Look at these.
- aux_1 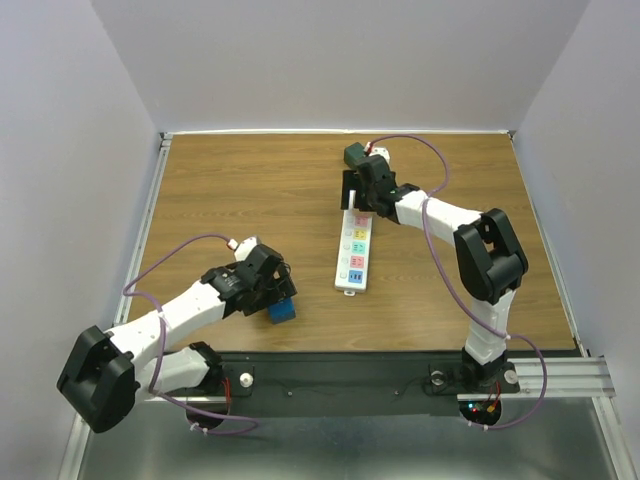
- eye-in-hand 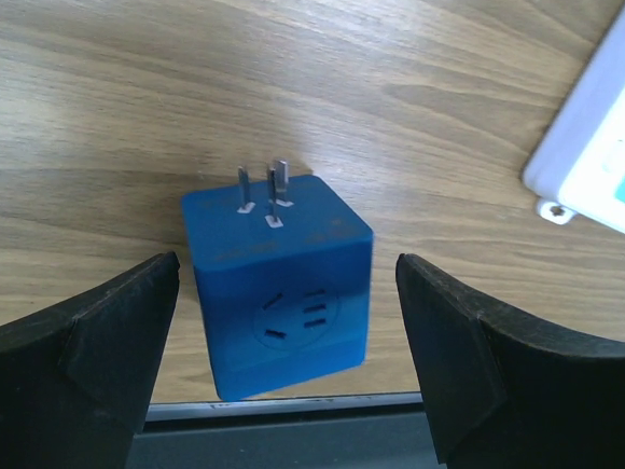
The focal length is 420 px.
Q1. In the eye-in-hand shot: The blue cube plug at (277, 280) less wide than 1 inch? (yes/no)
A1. no

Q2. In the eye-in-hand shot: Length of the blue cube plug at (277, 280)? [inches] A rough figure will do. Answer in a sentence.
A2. It measures roughly 3 inches.

